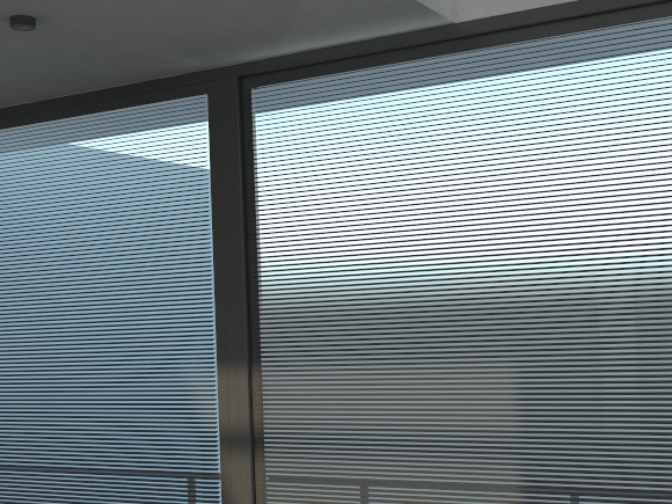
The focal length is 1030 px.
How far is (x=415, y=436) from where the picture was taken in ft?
12.0

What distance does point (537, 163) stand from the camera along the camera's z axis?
11.5 feet

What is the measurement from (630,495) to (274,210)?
5.63 feet

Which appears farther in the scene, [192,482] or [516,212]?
[192,482]

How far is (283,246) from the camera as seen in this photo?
13.1 ft

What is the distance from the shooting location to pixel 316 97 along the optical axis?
3.93 meters

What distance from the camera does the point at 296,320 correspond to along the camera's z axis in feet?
13.0

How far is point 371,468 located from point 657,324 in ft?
3.88

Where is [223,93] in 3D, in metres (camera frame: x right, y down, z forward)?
(-0.45, -0.63, 4.16)

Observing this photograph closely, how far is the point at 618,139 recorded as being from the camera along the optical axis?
3330 millimetres

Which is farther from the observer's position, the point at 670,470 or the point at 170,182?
the point at 170,182

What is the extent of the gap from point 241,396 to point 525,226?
52.8 inches

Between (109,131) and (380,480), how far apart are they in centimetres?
191

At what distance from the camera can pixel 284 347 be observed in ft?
13.0

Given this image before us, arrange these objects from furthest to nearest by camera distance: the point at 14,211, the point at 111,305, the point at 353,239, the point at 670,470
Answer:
the point at 14,211 > the point at 111,305 > the point at 353,239 > the point at 670,470

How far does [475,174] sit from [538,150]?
0.24m

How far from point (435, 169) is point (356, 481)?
3.91 ft

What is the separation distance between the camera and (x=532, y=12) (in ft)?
11.5

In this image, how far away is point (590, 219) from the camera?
3.38 m

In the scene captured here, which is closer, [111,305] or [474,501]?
[474,501]

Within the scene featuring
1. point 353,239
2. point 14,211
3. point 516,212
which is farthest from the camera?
point 14,211

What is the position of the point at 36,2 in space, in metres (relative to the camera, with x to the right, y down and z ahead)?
(-0.94, -0.78, 3.31)

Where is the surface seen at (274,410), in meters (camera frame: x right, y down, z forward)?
(-0.24, 0.62, 4.01)
